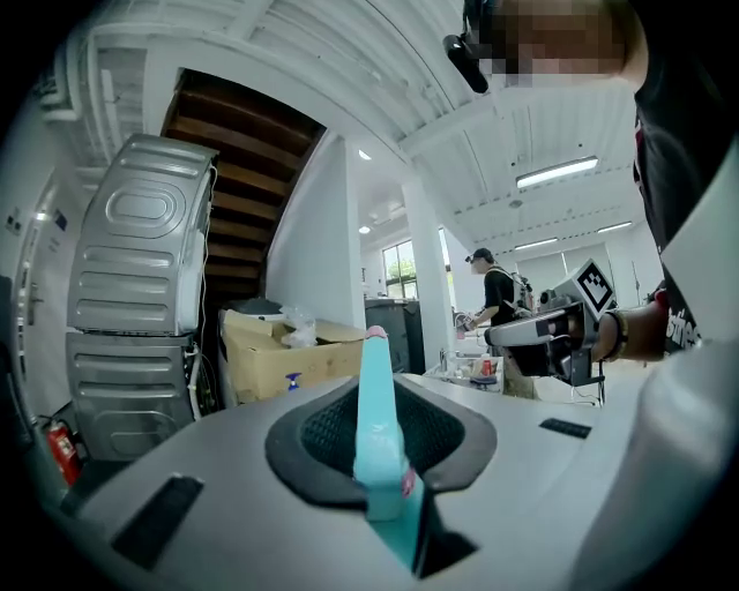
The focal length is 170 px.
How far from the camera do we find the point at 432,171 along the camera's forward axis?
1905 mm

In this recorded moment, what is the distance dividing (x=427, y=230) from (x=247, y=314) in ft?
5.647

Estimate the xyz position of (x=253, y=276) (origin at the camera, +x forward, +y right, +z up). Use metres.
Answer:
(1.876, -1.418, 0.199)

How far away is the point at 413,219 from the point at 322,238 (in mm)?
1000

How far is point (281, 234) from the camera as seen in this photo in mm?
1893

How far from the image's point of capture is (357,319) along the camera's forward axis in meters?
0.996

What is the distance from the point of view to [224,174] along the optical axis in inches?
39.39

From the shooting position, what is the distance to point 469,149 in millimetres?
1493

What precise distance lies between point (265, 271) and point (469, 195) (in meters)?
3.258

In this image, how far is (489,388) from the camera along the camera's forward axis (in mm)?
734

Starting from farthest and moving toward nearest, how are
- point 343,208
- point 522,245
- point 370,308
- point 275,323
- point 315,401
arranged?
point 522,245 > point 370,308 > point 343,208 > point 275,323 > point 315,401

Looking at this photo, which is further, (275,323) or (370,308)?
(370,308)

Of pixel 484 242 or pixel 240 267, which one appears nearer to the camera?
pixel 240 267

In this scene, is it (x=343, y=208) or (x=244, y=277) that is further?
(x=244, y=277)

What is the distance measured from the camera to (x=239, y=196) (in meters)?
1.285

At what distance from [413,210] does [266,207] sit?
1.515m

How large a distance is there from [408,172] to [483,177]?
4.119ft

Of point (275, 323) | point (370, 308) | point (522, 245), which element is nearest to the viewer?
point (275, 323)

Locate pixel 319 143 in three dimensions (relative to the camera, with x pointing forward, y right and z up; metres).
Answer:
(1.392, -0.514, 1.499)

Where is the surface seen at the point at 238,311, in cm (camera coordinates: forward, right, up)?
(108.3, -95.7, -13.3)

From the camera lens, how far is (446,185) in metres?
2.169

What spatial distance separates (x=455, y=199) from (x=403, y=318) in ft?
7.451

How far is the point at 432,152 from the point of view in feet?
5.294
